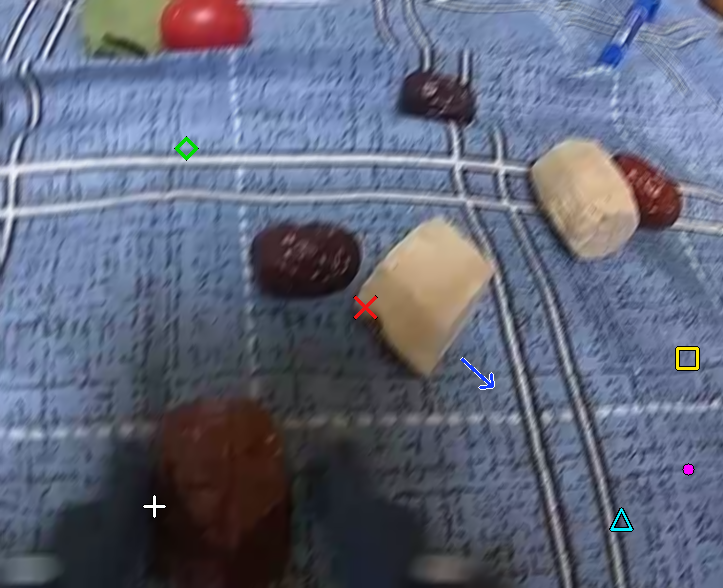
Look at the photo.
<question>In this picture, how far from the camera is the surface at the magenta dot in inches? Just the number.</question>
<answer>5.5</answer>
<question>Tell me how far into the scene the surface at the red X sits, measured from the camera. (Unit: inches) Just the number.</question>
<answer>5.4</answer>
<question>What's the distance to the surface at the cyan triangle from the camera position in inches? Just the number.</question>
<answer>5.1</answer>
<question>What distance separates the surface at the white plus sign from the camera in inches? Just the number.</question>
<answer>4.0</answer>
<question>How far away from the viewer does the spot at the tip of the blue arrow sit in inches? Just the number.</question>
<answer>5.8</answer>
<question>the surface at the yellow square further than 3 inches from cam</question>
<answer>yes</answer>
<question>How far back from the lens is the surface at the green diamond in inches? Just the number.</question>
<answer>6.8</answer>
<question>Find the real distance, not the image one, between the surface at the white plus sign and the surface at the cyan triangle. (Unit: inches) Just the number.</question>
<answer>4.4</answer>
